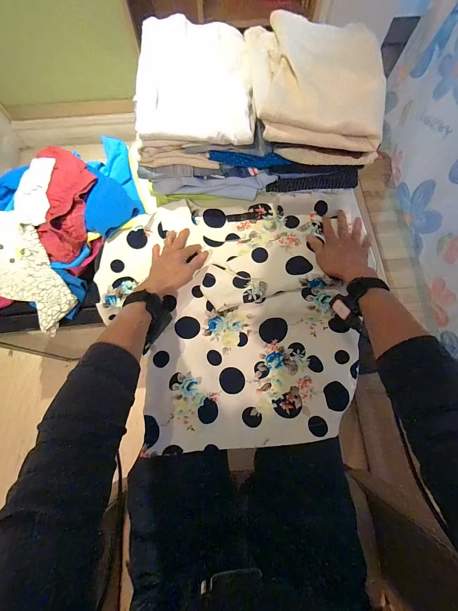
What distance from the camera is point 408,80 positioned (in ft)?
3.288

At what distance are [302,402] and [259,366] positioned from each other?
10.4 cm

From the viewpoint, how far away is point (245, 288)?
50.6cm

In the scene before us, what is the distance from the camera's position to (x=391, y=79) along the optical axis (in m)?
1.071

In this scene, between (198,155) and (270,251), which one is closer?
(198,155)

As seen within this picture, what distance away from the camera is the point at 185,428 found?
1.527 ft

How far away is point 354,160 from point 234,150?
23.8 centimetres

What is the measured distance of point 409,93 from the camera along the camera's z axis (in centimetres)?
100.9

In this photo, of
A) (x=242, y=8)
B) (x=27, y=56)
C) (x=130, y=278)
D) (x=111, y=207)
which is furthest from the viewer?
(x=27, y=56)

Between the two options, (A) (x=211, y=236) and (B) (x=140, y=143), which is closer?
(B) (x=140, y=143)

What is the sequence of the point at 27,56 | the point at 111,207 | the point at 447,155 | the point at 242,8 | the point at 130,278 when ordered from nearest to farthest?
the point at 130,278 < the point at 111,207 < the point at 447,155 < the point at 242,8 < the point at 27,56

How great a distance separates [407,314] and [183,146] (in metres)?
0.471

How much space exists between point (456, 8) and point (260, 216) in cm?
93.5

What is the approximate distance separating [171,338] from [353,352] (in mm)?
377

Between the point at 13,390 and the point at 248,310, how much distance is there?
116.8 cm

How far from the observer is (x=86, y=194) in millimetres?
658

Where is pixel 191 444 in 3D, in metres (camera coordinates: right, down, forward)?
(-0.065, 0.241, 0.451)

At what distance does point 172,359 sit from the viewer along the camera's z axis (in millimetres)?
530

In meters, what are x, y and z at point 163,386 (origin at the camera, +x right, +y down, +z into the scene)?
(-0.126, 0.157, 0.502)

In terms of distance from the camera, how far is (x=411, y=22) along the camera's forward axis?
3.272ft

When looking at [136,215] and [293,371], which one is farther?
[136,215]

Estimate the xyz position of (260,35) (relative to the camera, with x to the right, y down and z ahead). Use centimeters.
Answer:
(6.0, -50.9, 49.1)

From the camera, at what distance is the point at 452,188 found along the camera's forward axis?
0.879 meters
